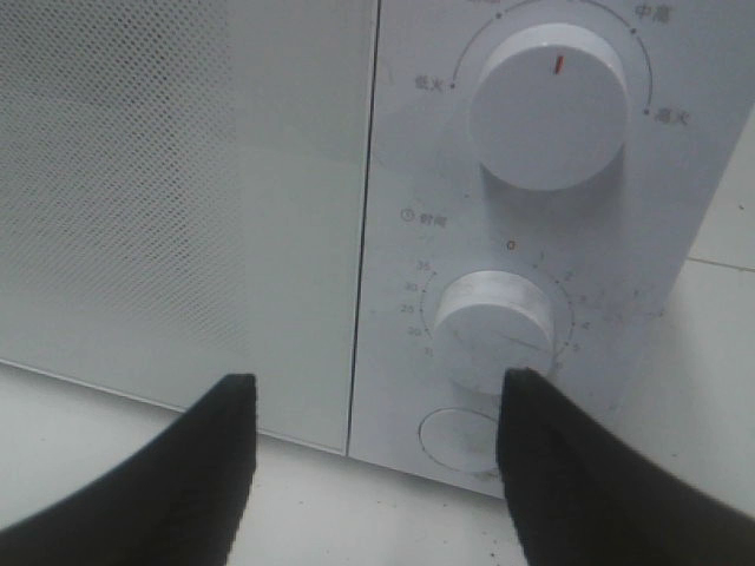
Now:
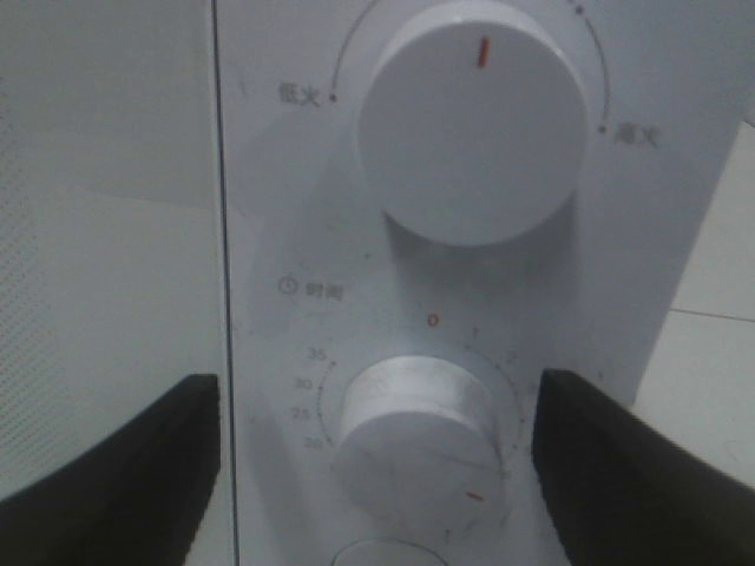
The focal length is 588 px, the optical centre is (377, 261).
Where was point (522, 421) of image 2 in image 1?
[572, 324]
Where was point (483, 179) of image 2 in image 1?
[553, 147]
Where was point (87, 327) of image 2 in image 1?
[265, 237]
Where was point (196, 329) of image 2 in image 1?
[340, 243]
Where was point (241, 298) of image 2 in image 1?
[373, 223]
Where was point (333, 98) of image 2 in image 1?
[452, 86]
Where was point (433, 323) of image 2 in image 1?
[511, 247]
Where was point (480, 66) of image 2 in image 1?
[556, 73]
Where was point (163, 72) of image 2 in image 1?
[337, 64]
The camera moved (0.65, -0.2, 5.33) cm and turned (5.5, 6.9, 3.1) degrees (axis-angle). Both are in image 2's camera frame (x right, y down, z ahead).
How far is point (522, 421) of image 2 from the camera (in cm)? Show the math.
In image 1: (572, 324)
Lens distortion: small
Corrected for the turn = (572, 324) rotated by (-5.5, -6.9, -3.1) degrees = (503, 370)
Shift in y = 370 - 421 = -51 px
Pixels from centre = 370 - 261 = 109 px
Depth = (focal length * move down - pixels from centre * move ahead) / shift = (588 * (-0.2) - 109 * 5.33) / (-51) = (-117.6 - 580.97) / (-51) = -698.57 / (-51) = 13.7 cm
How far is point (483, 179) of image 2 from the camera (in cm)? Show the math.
In image 1: (553, 147)
Lens distortion: small
Corrected for the turn = (553, 147) rotated by (-5.5, -6.9, -3.1) degrees = (472, 200)
Shift in y = 200 - 179 = 21 px
Pixels from centre = 200 - 261 = -61 px
Depth = (focal length * move down - pixels from centre * move ahead) / shift = (588 * (-0.2) - (-61) * 5.33) / 21 = (-117.6 - (-325.13)) / 21 = 207.53 / 21 = 9.9 cm
